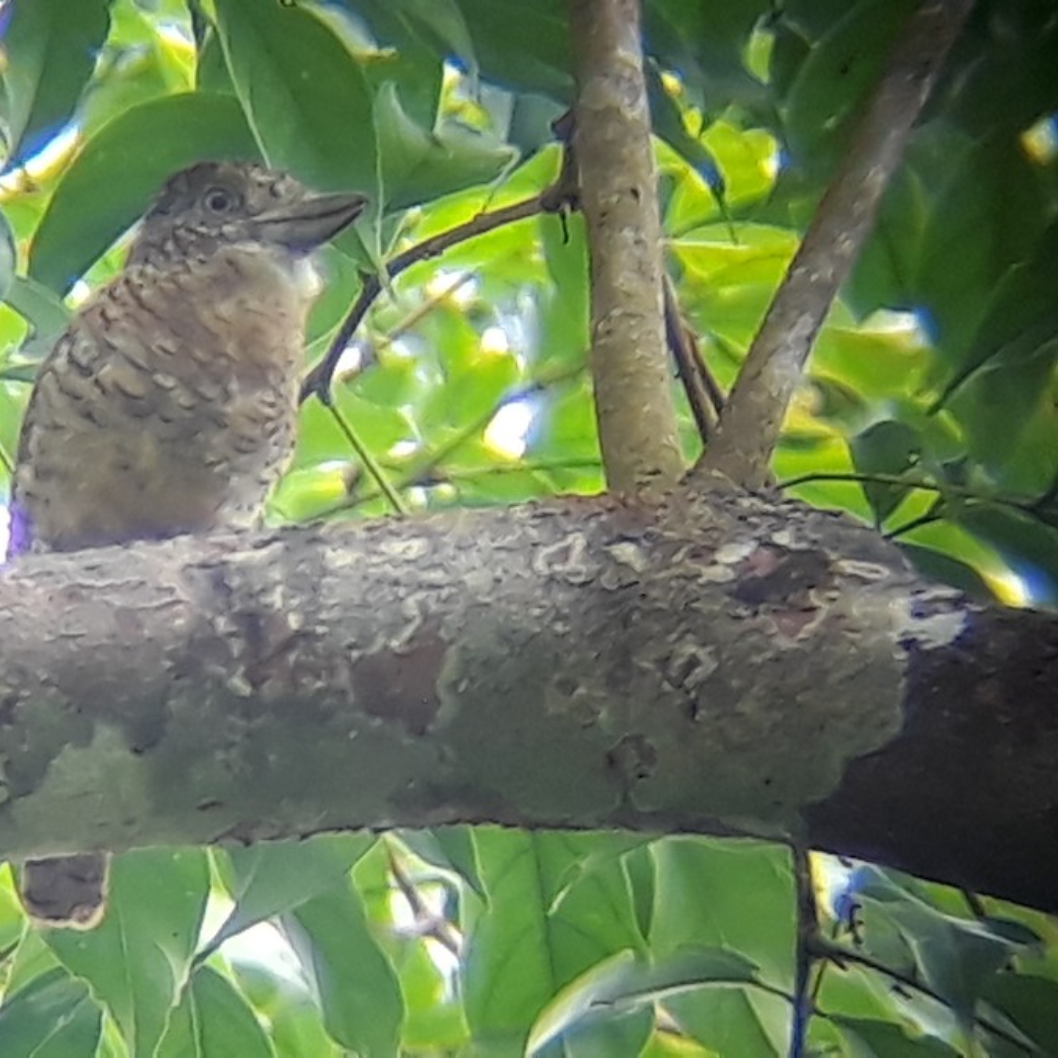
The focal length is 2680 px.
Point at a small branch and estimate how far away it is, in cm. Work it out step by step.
Location: (430, 251)
Endpoints: (301, 381), (572, 160)
Size in pixels = √((572 − 301)² + (381 − 160)²) = 350 px
True size ≈ 9.2 cm
Distance from the camera = focal length × true size ÷ size in pixels = 2680 × 9.2 ÷ 350 = 70.4 cm
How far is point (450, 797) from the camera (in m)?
0.551
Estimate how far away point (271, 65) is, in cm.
65.7
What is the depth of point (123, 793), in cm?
55.7
